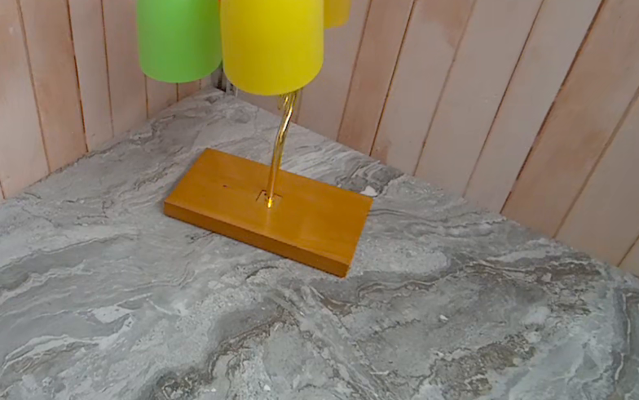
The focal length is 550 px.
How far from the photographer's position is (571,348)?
584 millimetres

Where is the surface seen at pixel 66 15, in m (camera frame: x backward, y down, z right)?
(-0.609, -0.204, -0.298)

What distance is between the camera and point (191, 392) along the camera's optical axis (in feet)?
1.469

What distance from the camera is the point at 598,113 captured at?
2.350ft

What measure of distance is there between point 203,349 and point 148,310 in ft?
0.220

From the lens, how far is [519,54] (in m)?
0.728

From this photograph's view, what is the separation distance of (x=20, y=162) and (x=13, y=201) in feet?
0.187

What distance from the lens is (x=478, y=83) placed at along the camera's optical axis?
762 millimetres

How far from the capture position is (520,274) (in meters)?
0.654

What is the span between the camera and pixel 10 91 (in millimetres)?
571

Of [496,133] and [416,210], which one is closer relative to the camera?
[416,210]

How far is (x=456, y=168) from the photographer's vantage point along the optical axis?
81.8cm

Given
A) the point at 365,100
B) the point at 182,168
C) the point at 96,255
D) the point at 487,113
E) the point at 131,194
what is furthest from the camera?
the point at 365,100

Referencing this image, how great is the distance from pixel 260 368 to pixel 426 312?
18.5 centimetres

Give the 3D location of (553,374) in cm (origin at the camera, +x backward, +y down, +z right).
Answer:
(-55.4, 15.0, 20.0)

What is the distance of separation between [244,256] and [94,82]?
30.8 cm

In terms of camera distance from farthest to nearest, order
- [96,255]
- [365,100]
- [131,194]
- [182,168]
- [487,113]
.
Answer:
[365,100], [487,113], [182,168], [131,194], [96,255]

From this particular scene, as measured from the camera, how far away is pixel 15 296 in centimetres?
47.8

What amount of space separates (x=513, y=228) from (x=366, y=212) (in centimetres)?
17.9

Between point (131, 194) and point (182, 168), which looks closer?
point (131, 194)

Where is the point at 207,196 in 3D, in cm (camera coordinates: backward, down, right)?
(-62.3, -0.3, -13.2)

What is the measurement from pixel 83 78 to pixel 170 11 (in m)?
0.268
